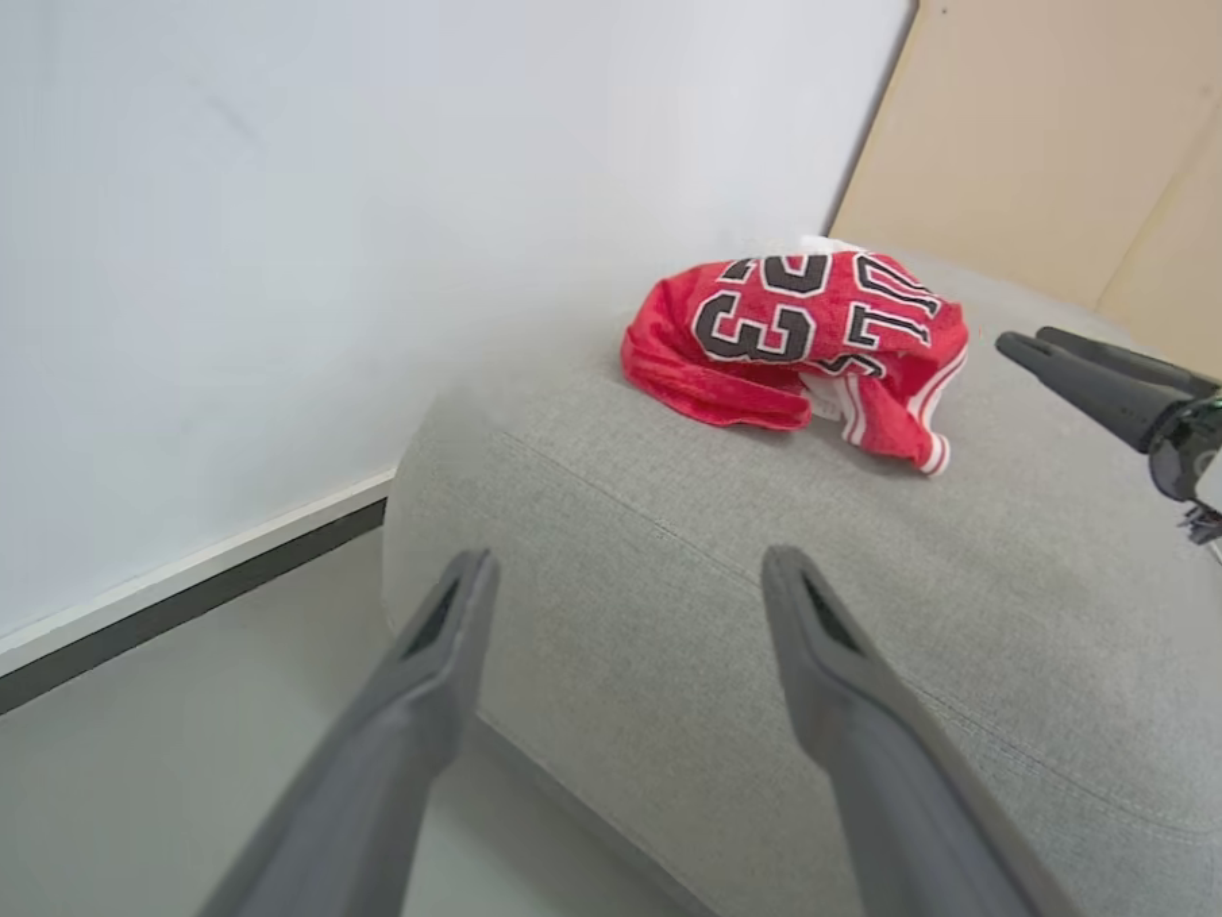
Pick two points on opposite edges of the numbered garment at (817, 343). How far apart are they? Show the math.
Actual size ≈ 21.2 cm
Edges: (642, 303), (953, 374)
Apparent size = √((953 - 642)² + (374 - 303)²) = 319 px
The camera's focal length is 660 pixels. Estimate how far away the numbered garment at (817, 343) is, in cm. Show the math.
Depth = focal length · actual size / apparent size = 660 · 21.2 / 319 = 43.9 cm
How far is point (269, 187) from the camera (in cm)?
49.9
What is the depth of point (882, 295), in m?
0.401
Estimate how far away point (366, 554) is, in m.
0.768
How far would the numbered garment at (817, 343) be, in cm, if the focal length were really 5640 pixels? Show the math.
Depth = focal length · actual size / apparent size = 5640 · 21.2 / 319 = 374.8 cm
